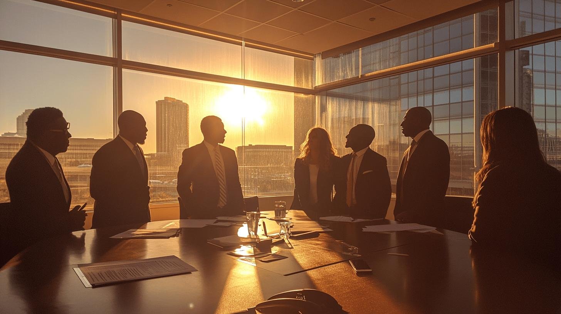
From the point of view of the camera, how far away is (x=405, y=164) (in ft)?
11.7

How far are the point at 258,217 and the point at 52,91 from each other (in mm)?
3870

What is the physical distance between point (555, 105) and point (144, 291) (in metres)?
4.74

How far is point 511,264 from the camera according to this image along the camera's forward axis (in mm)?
1587

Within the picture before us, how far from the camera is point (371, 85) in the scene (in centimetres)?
626

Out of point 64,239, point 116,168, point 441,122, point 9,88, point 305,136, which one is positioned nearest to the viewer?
point 64,239

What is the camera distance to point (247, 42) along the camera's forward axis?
250 inches

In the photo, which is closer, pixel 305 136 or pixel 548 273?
pixel 548 273

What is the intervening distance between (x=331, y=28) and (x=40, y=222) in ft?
14.1

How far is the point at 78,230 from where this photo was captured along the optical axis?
2.48 m

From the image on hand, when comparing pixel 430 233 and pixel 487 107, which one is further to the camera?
pixel 487 107

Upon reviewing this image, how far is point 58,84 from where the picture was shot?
4727 mm

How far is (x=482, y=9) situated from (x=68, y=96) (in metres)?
5.20

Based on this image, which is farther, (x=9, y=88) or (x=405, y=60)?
(x=405, y=60)

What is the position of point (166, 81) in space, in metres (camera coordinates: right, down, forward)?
(-1.64, -1.09, 5.59)

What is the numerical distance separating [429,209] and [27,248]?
2.64 m

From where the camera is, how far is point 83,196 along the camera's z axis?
4918mm

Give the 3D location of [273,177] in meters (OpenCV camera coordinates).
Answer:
(-0.12, 0.36, 6.70)

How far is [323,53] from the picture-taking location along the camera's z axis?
700cm

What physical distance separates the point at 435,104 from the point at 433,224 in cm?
290

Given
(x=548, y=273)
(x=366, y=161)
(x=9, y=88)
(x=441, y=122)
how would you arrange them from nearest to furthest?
(x=548, y=273), (x=366, y=161), (x=9, y=88), (x=441, y=122)

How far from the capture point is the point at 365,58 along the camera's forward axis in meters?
6.28

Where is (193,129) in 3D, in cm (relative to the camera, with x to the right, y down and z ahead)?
(-129, -41, 579)
